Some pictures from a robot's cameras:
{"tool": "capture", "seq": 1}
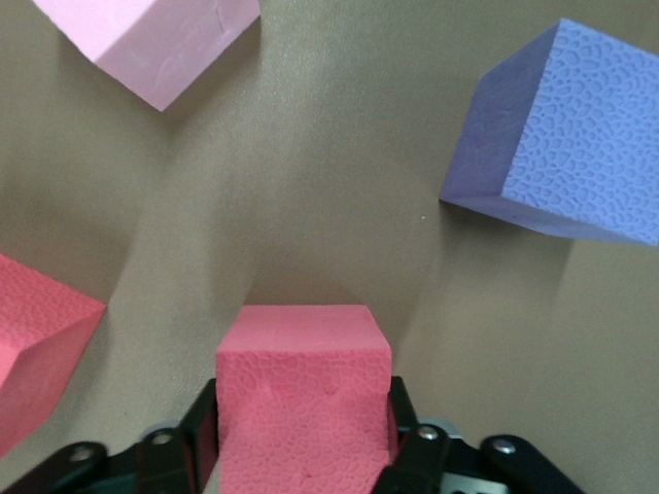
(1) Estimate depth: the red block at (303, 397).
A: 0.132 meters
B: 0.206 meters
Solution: A
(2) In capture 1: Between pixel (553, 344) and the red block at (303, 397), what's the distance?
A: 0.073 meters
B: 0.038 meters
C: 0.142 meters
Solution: C
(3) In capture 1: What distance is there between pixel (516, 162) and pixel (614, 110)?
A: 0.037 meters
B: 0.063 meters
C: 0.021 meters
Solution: A
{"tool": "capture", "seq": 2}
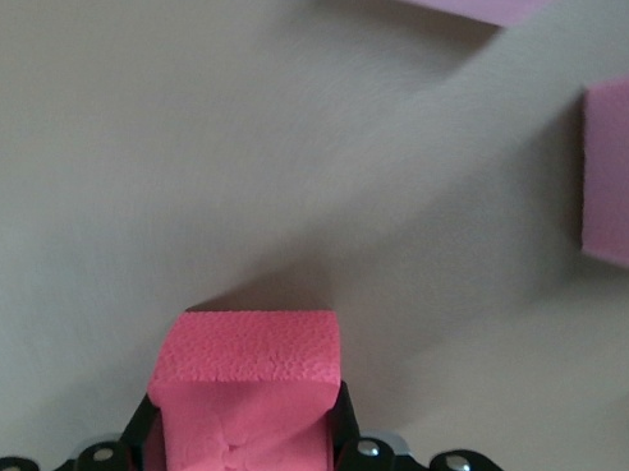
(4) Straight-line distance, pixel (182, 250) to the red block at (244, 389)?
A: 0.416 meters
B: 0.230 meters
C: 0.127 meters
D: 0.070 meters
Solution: D
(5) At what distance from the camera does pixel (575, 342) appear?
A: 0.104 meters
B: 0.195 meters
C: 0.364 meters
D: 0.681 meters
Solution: B
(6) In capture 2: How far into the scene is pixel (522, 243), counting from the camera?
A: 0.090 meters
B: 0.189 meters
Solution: B
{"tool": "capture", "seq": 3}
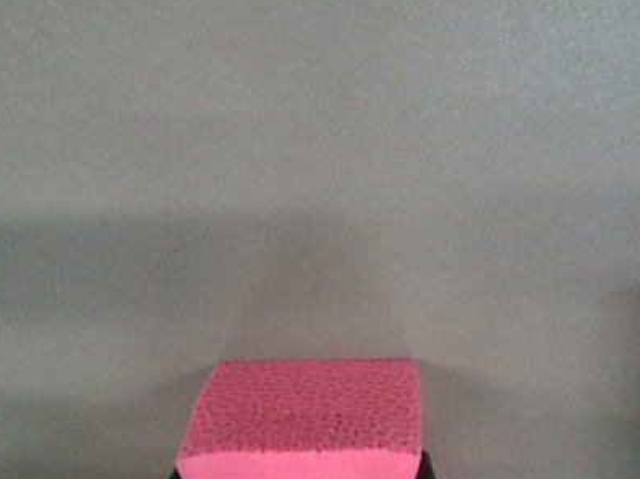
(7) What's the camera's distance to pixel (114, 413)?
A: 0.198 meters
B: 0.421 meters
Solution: A
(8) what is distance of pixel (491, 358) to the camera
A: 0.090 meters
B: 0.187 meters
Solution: B
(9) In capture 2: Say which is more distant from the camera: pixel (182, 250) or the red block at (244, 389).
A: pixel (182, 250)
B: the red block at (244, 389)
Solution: A
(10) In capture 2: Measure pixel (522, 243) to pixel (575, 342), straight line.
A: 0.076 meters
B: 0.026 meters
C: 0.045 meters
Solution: C
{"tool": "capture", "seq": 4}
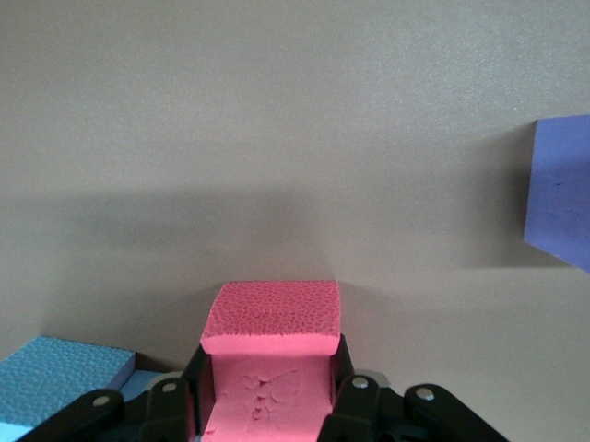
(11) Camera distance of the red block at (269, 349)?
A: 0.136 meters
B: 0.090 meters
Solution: A
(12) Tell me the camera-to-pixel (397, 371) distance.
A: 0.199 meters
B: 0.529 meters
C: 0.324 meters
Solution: A
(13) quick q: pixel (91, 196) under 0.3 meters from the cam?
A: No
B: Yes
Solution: B
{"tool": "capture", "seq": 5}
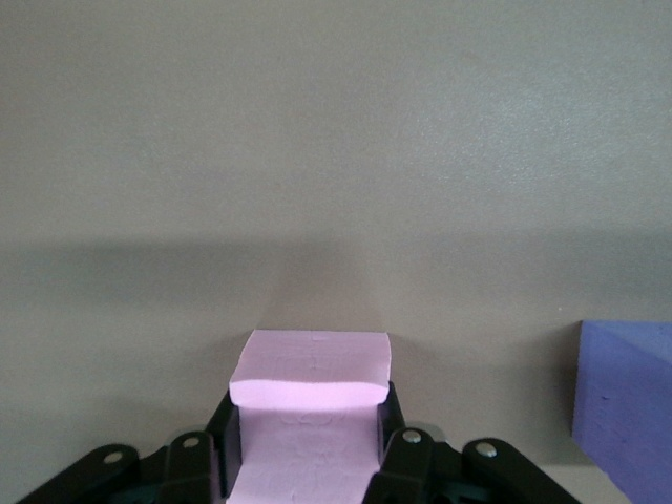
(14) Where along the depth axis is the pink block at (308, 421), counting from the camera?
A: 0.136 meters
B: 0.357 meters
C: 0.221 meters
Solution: A
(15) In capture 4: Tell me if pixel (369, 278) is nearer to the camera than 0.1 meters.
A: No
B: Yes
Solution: A
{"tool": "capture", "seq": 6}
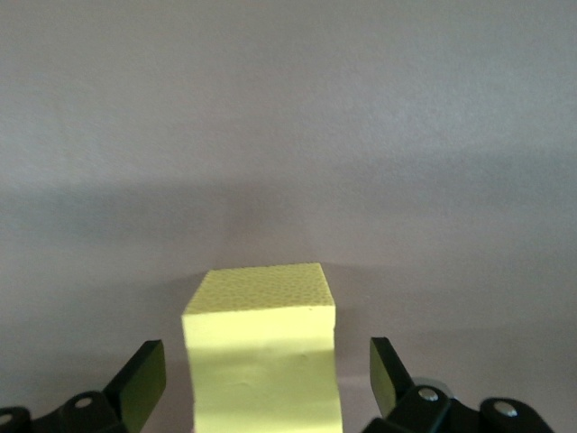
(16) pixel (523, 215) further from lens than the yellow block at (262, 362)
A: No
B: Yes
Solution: B
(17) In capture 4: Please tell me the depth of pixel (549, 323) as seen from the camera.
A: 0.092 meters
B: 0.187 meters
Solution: B
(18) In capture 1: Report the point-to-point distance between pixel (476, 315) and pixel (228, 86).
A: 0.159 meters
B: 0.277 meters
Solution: A
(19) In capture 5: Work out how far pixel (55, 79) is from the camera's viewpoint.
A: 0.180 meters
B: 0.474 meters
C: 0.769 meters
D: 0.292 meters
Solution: A
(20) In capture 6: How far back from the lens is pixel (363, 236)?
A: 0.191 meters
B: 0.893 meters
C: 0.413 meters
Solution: A
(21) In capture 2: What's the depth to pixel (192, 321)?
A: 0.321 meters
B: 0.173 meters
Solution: B
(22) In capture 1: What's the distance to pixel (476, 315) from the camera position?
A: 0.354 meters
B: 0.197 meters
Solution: B
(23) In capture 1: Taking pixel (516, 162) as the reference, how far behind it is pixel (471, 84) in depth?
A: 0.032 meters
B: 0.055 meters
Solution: B
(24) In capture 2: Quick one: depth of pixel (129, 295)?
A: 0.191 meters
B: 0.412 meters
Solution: A
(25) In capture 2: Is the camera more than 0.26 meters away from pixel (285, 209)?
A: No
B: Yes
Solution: A
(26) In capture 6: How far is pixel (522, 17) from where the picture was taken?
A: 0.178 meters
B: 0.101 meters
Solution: A
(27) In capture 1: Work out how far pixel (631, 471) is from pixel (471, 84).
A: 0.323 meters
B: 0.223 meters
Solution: B
